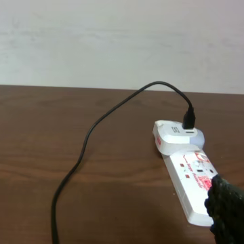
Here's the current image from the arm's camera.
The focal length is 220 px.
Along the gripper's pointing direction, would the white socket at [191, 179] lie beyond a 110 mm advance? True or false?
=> true
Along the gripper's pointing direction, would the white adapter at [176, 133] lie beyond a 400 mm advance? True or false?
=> false
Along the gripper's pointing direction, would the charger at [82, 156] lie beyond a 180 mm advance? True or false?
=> true
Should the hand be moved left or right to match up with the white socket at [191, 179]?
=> right
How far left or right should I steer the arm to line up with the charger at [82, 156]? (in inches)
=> 0.7 in left or so.
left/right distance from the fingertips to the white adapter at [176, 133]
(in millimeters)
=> Maybe 126 mm right.
